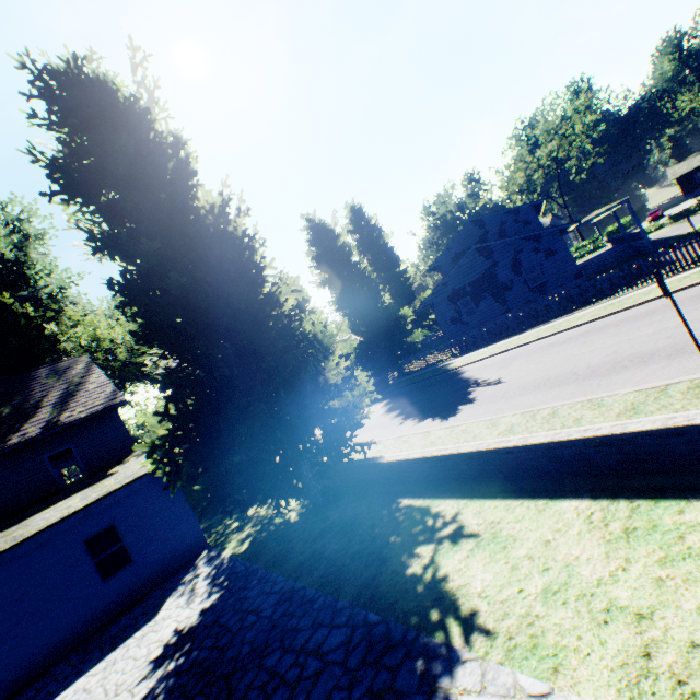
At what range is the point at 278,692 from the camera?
4.87 metres

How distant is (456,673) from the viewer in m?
3.88

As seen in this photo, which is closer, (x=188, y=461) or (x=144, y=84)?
(x=188, y=461)

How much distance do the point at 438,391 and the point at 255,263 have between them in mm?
11418

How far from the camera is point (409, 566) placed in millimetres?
6016

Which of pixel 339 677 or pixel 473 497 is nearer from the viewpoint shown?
pixel 339 677

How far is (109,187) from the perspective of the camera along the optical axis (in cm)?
990

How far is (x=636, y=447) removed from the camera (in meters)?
5.15

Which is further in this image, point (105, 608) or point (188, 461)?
point (105, 608)

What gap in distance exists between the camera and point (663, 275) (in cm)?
1605

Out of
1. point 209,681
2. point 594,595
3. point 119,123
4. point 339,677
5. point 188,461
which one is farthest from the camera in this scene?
point 119,123

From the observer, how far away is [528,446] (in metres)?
6.29

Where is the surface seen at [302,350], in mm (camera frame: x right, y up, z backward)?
(-1364, -16, -10031)

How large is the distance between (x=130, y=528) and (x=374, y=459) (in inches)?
348

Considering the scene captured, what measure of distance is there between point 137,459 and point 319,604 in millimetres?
12056

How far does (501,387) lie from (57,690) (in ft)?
48.8

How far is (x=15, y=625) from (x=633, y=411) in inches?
645

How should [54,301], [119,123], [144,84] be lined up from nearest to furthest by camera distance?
[119,123] < [144,84] < [54,301]

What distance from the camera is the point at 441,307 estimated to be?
2845 cm

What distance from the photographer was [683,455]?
479 centimetres

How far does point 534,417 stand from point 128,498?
13.1 metres

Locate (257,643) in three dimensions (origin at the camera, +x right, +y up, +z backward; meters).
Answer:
(-1.61, -5.12, -6.11)

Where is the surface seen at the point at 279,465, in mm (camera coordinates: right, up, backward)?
(-1934, -3163, -9594)
